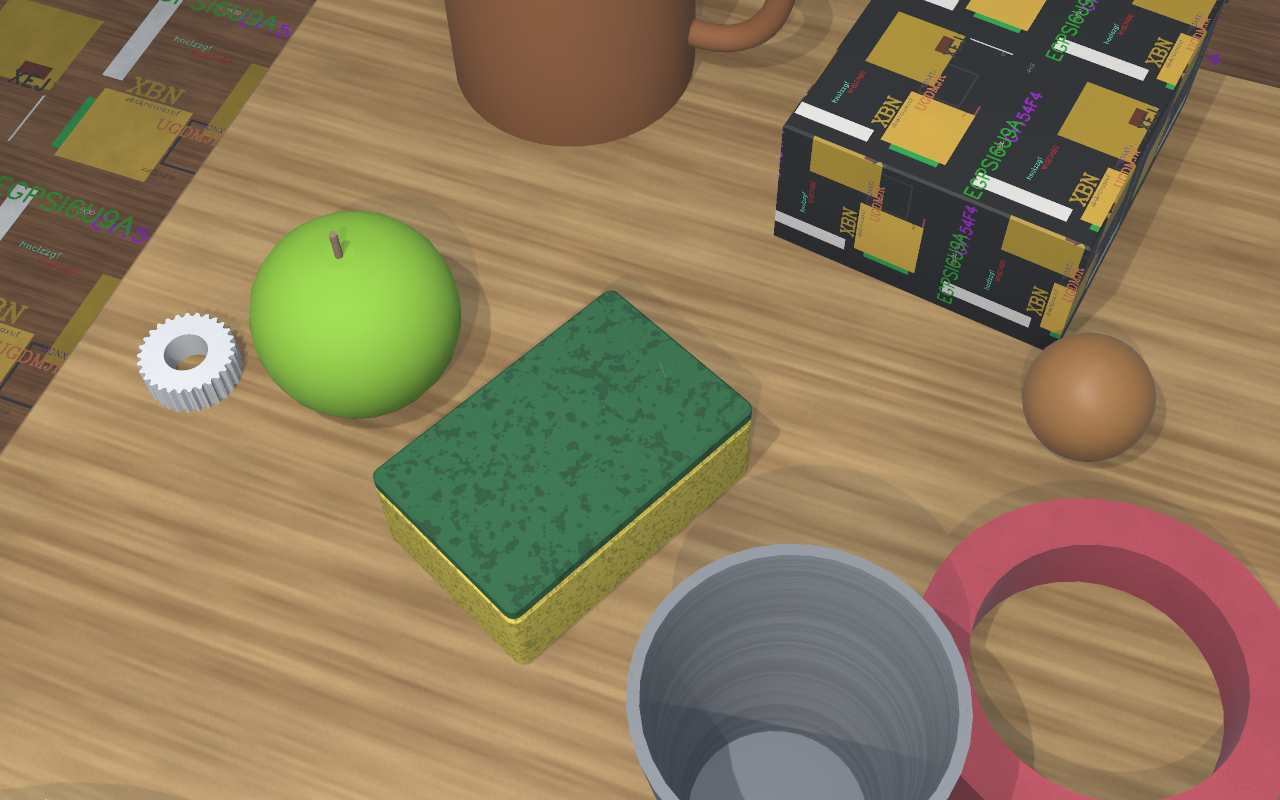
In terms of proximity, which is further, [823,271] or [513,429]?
[823,271]

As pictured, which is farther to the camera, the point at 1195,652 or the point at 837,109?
the point at 837,109

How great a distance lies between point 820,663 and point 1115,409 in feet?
0.413

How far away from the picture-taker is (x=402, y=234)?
0.481 m

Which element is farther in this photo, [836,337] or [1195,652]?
[836,337]

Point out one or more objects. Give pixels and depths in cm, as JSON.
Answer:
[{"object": "sponge", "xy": [565, 473], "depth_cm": 45.3}]

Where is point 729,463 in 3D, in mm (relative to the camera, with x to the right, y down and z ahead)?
(27, 19, 477)

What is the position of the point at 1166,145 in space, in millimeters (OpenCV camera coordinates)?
(190, -92, 566)

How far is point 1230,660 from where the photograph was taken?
0.443 metres

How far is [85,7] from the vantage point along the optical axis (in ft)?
5.261

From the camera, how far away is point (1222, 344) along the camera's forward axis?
51.9cm

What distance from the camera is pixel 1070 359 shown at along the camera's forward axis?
0.471m

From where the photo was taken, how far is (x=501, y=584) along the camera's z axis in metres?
0.434

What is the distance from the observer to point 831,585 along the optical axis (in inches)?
15.22

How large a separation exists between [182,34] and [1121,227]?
124.8 cm

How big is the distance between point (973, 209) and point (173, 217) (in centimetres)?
27.7

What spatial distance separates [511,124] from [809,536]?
7.59 inches

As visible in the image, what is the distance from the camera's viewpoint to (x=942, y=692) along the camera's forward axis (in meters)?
0.370
